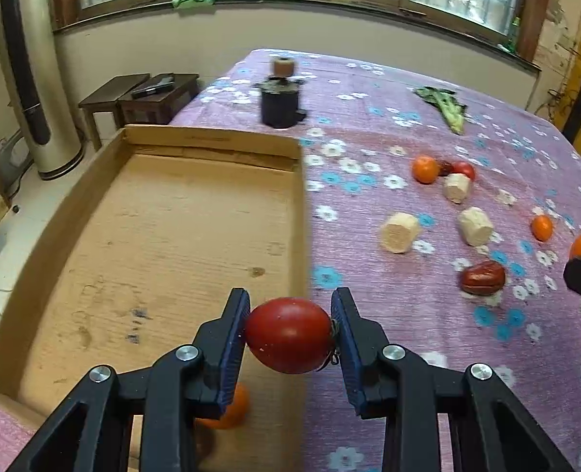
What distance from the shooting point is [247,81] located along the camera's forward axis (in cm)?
48.9

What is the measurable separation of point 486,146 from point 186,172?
0.47m

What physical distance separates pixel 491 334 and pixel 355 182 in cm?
20.8

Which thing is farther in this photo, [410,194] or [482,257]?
[410,194]

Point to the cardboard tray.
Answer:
(298, 212)

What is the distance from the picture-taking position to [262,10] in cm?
104.0

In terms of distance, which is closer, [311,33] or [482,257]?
[482,257]

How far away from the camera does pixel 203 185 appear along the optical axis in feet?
0.93

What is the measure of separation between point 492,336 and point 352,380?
201 millimetres

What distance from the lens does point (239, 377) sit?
6.79 inches

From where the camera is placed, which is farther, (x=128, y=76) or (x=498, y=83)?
(x=128, y=76)

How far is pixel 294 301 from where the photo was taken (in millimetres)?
104

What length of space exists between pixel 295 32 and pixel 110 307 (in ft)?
4.37

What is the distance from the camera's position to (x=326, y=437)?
0.15 meters

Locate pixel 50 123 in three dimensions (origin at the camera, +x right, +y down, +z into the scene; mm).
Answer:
(-1391, -627, 1212)

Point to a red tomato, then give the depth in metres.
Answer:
(289, 333), 0.096 metres

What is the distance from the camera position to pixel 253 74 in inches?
20.25

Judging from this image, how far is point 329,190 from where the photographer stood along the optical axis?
1.005 ft

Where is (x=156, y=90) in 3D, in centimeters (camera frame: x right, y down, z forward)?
(-59.8, -64.0, 111.4)
